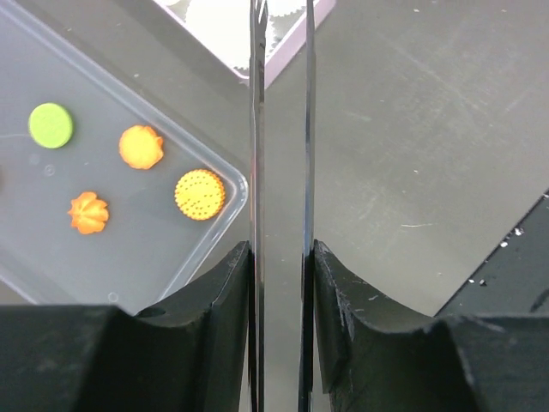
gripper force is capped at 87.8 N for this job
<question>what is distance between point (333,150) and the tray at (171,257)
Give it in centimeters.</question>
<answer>19.5 cm.</answer>
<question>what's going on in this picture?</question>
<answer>a gripper with dark jaws is over a scuffed grey surface, with a grey tray of small green, orange and yellow cookie-like pieces on the left and part of a pink-edged container at the top.</answer>
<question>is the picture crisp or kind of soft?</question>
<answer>a bit soft and grainy</answer>
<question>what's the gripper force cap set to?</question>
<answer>87.8 N</answer>
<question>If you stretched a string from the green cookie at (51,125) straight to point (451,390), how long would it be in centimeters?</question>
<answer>40.4 cm.</answer>
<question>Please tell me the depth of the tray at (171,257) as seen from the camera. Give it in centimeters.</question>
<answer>34.4 cm.</answer>
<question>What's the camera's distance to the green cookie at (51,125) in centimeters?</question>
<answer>33.5 cm.</answer>
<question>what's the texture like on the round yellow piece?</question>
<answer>it has a ridged edge and little dots or bumps across its top.</answer>
